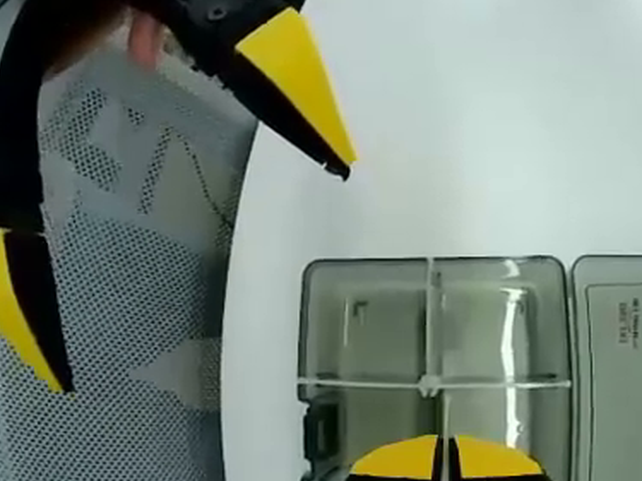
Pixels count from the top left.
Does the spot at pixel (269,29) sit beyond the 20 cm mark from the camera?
No
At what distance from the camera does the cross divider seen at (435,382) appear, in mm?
167
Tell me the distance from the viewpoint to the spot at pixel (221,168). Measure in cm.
27.2
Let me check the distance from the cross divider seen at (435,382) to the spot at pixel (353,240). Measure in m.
0.093
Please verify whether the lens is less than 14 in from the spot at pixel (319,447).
Yes
